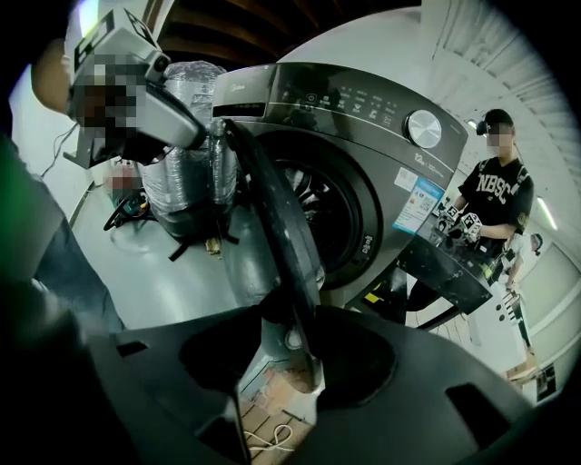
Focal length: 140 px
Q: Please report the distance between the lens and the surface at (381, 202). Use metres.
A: 0.230 m.
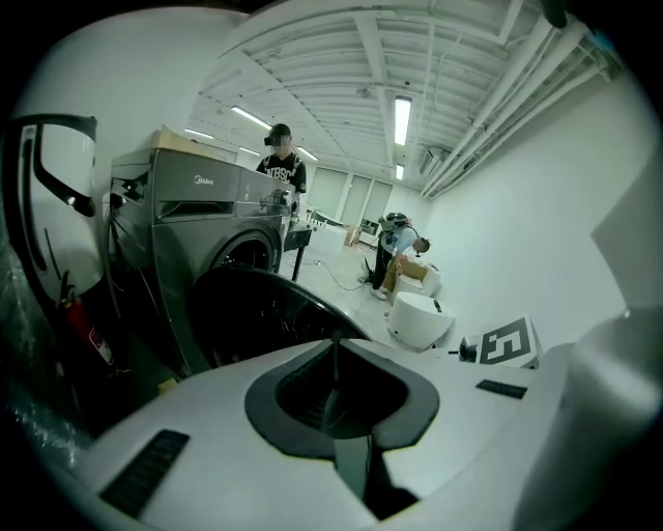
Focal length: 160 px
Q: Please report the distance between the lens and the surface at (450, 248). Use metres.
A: 2.213 m.
